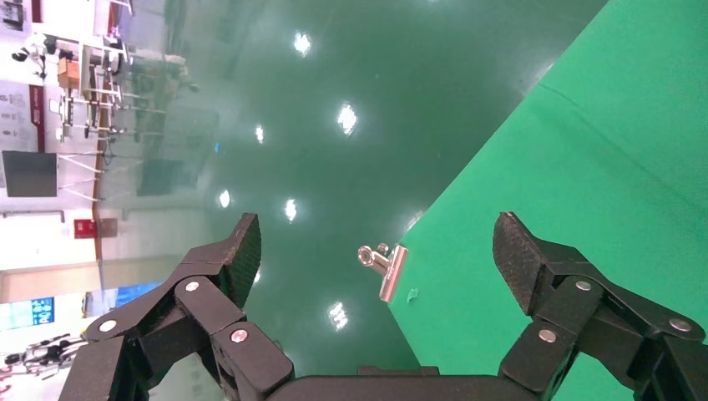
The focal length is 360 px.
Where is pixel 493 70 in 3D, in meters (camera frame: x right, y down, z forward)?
(0.131, -0.128, 0.343)

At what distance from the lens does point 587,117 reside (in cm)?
28.4

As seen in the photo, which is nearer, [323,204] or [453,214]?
[453,214]

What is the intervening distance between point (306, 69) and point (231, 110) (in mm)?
321

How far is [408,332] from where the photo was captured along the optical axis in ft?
1.424

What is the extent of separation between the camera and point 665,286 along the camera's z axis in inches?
9.87

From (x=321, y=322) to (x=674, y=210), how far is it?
0.466 metres

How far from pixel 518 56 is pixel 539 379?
32.2cm

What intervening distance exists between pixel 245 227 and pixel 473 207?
273 millimetres

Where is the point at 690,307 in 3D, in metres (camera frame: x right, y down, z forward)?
(0.225, 0.068, 0.241)

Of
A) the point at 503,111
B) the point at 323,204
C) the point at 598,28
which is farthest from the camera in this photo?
the point at 323,204

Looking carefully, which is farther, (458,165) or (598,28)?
(458,165)

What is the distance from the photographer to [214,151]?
0.926 metres

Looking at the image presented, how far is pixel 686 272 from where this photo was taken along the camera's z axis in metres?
0.242

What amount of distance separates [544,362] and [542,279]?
0.048 metres

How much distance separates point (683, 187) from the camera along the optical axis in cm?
24.2

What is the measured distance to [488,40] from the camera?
34.5 cm

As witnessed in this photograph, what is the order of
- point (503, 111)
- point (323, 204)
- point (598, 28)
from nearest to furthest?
point (598, 28) → point (503, 111) → point (323, 204)

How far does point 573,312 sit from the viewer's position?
9.2 cm

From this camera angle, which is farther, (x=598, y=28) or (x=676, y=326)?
(x=598, y=28)

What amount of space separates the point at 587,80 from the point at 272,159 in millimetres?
521

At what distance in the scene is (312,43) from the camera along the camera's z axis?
0.567 m

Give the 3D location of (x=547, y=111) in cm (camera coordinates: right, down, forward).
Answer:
(16.3, -7.9, 30.6)
